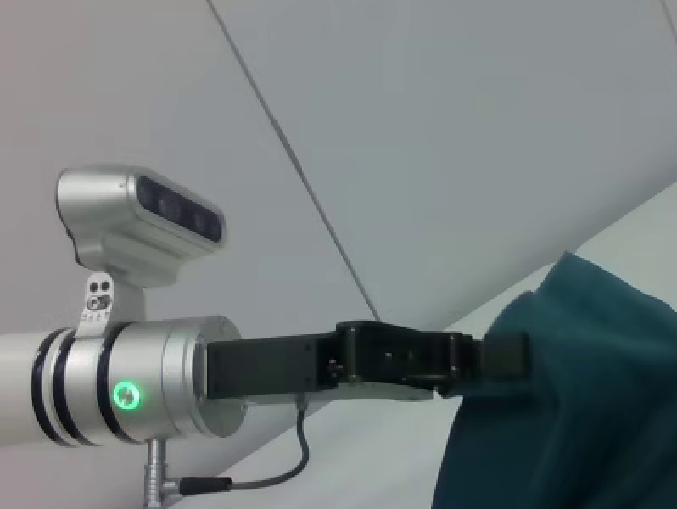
(1) How far does the camera sit from the point at <250, 285>, in mm? Roughly is fine. Format: JSON
Solution: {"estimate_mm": 861}
(2) Distance of the point at <63, 111> relative to the point at <150, 167>, in mm? Roughly is fine. Format: JSON
Solution: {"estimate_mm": 74}
(3) From this vantage point, how far off is the point at <282, 194>, in mm? Roughly is fine. Format: JSON
Solution: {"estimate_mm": 863}
(4) How far away from the viewer does the point at <433, 97> sit, in mm? Roughly is fine. Format: JSON
Solution: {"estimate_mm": 894}
(5) Taking 600 millimetres as the threshold, is the point at <150, 167> beyond it from the camera? Format: JSON
Solution: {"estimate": true}
(6) The point at <250, 285> and the point at <282, 194>: distance, in mm? Roughly is fine. Format: JSON
Solution: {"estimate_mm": 81}
